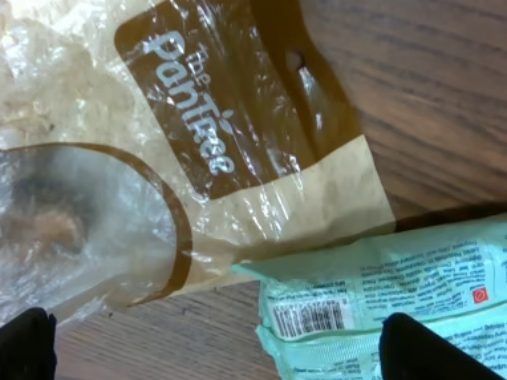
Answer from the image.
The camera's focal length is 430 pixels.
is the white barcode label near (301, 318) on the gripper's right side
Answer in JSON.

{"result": true}

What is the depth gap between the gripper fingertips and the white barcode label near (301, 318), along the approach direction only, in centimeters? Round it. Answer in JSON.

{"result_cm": 5}

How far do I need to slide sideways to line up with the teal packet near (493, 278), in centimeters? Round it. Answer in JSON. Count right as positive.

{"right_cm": 9}

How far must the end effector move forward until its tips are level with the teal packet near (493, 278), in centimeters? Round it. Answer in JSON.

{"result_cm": 4}

